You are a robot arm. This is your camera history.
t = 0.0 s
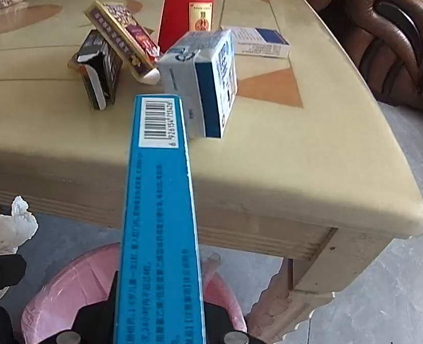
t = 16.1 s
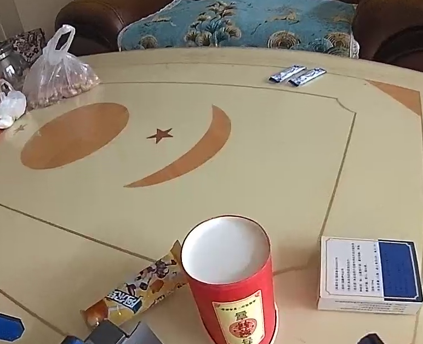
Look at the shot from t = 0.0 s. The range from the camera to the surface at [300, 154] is 26 centimetres.
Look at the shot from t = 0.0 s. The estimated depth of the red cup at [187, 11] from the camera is 30 centimetres.
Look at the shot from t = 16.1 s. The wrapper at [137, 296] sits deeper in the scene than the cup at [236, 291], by 7 centimetres.
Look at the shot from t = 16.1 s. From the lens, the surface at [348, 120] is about 44 centimetres away.
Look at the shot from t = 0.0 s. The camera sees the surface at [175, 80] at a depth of 21 centimetres.
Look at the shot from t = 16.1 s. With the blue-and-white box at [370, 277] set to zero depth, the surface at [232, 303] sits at -5 centimetres.
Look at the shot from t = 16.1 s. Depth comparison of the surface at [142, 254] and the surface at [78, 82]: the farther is the surface at [78, 82].
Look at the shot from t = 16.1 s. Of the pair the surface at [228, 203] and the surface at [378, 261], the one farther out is the surface at [228, 203].
